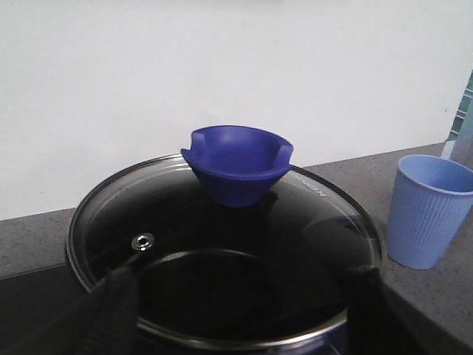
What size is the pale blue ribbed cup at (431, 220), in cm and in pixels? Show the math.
Real size ≈ 12.0 cm
Opposite edges: (422, 269), (444, 158)
Size in pixels = √((444 - 422)² + (269 - 158)²) = 113 px
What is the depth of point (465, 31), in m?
0.643
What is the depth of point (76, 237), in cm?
20.8
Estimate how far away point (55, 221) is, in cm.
44.9
